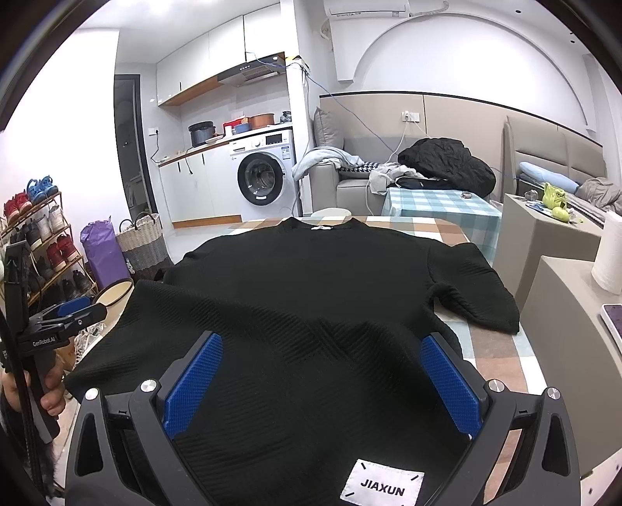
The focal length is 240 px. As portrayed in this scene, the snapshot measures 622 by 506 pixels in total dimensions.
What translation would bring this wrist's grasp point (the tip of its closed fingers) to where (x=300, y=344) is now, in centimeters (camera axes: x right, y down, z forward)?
(-2.2, 4.2, 10.9)

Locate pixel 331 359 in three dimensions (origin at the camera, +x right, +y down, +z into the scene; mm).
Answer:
(11, 90, 224)

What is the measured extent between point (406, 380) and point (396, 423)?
0.132ft

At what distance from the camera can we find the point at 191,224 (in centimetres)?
260.1

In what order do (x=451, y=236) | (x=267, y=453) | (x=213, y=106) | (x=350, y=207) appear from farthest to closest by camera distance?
(x=213, y=106) > (x=350, y=207) > (x=451, y=236) > (x=267, y=453)

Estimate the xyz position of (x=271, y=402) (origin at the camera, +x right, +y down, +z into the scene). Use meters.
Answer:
(-0.044, 0.121, 0.187)

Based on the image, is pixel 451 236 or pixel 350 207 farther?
pixel 350 207

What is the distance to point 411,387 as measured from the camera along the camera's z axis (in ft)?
0.597

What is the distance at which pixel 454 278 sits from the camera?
0.334 meters

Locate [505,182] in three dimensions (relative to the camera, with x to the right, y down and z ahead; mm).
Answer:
(2152, -994, 2022)

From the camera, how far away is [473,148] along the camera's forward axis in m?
2.052

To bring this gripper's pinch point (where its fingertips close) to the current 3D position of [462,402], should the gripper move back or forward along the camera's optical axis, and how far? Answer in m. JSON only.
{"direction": "back", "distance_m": 0.063}

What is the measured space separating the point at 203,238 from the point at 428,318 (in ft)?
7.675

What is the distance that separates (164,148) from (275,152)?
181.4 centimetres

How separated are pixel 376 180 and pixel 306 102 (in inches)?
38.95

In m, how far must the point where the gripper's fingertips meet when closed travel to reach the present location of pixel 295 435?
0.107

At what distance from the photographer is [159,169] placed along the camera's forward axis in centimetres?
235.1

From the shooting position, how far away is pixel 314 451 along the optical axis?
14.8cm

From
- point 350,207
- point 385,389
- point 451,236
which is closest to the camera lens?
point 385,389

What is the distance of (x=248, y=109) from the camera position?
2252 mm

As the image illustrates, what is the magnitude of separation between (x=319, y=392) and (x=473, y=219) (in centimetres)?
113.1

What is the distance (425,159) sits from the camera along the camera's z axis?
1579 mm

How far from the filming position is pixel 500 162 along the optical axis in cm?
200.7

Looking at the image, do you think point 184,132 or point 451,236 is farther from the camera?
point 184,132

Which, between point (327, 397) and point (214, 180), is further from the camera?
point (214, 180)

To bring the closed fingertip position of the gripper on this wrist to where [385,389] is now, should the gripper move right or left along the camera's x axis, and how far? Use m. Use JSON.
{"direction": "right", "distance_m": 0.057}

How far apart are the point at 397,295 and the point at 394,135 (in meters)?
2.488
